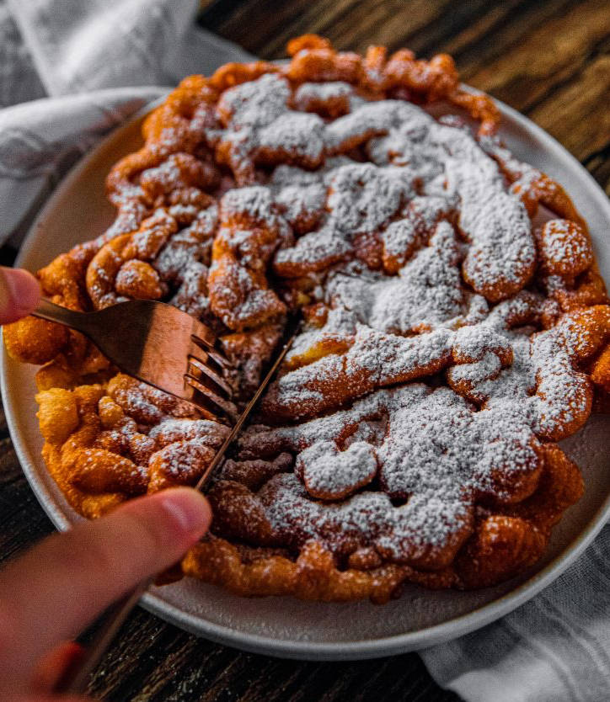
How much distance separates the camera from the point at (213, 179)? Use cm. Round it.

approximately 51 centimeters

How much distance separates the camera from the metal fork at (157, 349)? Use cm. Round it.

approximately 44 centimeters

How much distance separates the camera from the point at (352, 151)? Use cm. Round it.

approximately 51 centimeters

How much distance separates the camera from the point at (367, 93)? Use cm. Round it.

approximately 53 centimeters

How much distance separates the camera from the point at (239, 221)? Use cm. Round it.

approximately 48 centimeters

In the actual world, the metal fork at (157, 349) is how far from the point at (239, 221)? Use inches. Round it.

approximately 3 inches

